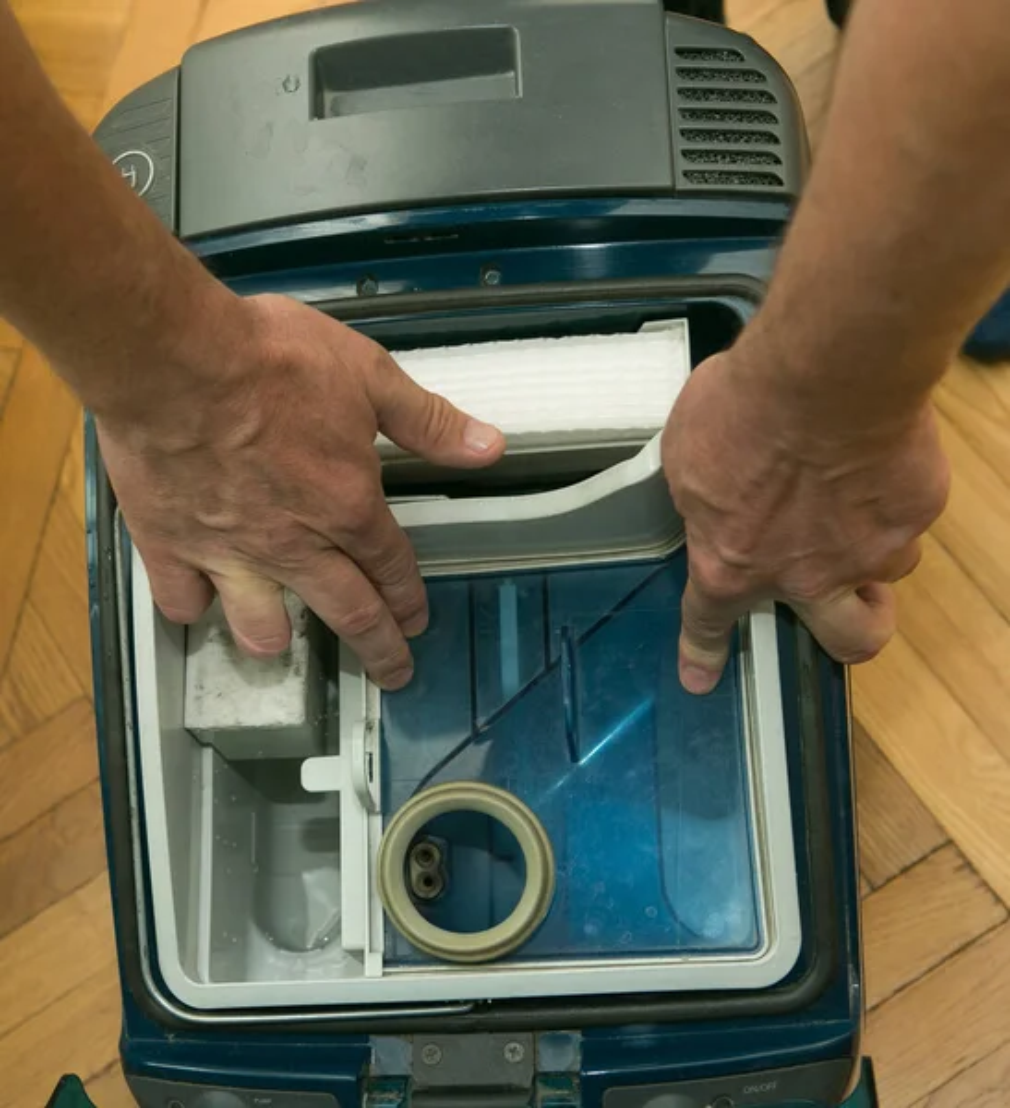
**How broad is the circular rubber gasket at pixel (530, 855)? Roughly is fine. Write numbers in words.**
Seventy-three millimetres.

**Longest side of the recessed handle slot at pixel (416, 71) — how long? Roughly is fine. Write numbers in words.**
Ninety millimetres.

